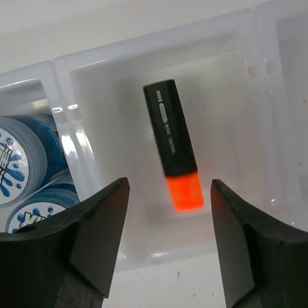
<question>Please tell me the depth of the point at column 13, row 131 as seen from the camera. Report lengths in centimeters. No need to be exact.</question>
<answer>18</answer>
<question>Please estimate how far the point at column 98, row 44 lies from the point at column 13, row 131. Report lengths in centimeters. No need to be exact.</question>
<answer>11</answer>
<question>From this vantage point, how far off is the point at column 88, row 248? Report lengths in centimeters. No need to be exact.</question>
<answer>9</answer>
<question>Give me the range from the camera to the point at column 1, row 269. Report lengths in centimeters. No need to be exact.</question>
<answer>5</answer>
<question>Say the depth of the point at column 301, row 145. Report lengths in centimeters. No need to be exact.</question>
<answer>22</answer>
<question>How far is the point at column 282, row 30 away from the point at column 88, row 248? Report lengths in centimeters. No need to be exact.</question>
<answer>22</answer>
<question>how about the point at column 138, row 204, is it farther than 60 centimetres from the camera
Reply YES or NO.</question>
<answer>NO</answer>
